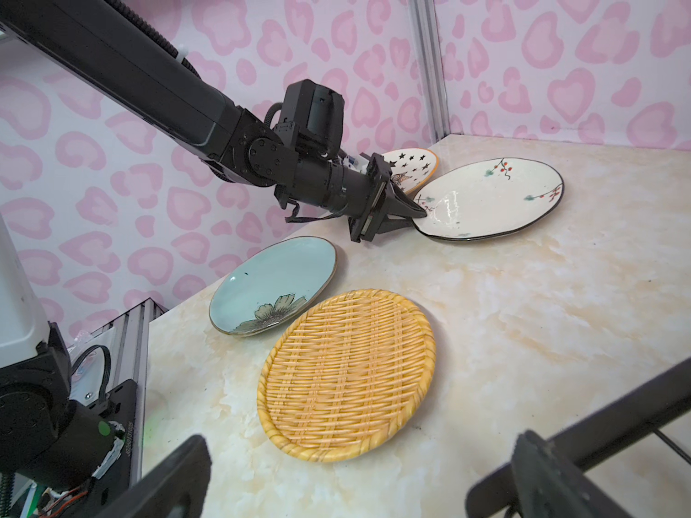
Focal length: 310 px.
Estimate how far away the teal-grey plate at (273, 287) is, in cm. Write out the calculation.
Actual size ≈ 19.3 cm
Edges: (214, 326), (333, 246)
Size in pixels = √((333 − 214)² + (326 − 246)²) = 143 px
Distance from the camera = focal length × actual size ÷ size in pixels = 310 × 19.3 ÷ 143 = 41.8 cm
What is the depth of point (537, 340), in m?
0.268
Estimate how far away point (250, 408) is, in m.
0.319
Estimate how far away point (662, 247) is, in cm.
29.5
